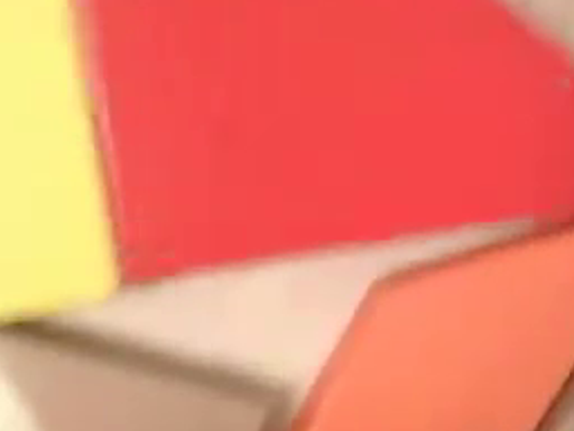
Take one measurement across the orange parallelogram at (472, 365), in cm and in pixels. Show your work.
Physical size ≈ 2.9 cm
Edges: (366, 295), (545, 414)
Apparent size = √((545 - 366)² + (414 - 295)²) = 215 px
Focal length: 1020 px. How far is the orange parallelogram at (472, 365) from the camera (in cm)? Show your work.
Depth = focal length · physical size / apparent size = 1020 · 2.9 / 215 = 13.8 cm
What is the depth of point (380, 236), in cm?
12.5
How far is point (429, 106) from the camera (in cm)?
12.1
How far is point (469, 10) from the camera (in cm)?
11.8
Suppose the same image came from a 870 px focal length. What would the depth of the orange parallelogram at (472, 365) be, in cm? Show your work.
Depth = focal length · physical size / apparent size = 870 · 2.9 / 215 = 11.7 cm
